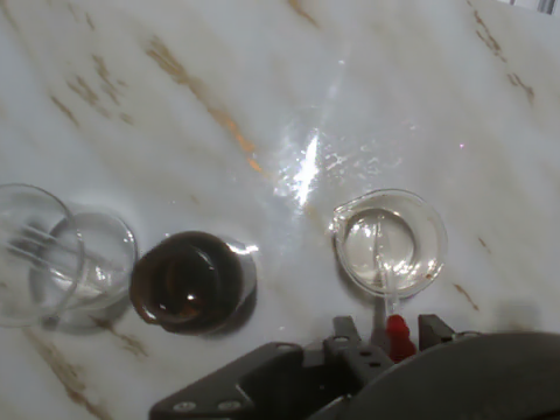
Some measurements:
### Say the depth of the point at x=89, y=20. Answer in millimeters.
I'd say 370 millimeters.

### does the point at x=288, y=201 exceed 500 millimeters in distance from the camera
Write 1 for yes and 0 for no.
0

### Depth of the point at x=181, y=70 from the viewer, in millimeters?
I'd say 365 millimeters.

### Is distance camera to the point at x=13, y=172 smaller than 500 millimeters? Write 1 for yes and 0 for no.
1

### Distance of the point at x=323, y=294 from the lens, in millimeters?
Close to 350 millimeters.

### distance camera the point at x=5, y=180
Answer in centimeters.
I'd say 36.5 centimeters.

